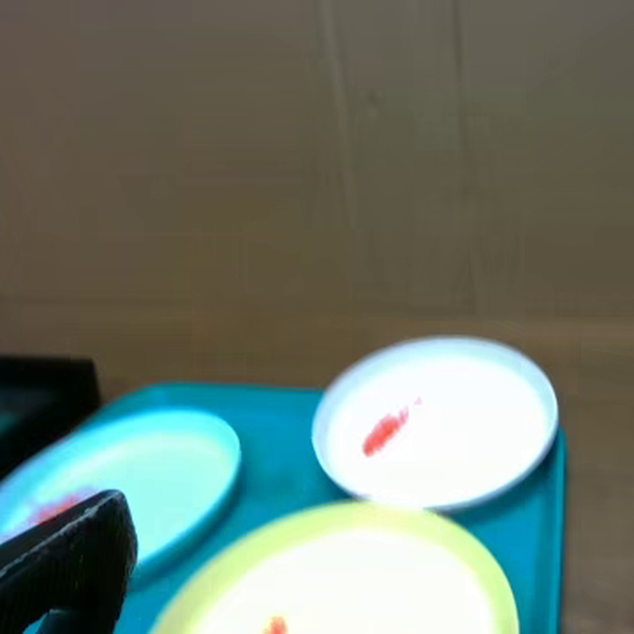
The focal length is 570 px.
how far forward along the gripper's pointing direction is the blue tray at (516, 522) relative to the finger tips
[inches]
8.1 inches
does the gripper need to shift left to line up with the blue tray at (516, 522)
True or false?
false
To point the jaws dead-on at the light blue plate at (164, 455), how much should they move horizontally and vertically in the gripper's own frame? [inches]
7.9 inches left, 9.0 inches down
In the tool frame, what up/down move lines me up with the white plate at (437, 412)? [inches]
7.6 inches down
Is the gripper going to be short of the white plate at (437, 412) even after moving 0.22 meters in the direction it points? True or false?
true
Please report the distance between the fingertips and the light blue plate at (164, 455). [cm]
43.2 centimeters
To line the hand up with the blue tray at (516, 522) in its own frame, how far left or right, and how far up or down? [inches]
2.8 inches right, 7.9 inches down
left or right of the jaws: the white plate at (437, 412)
right
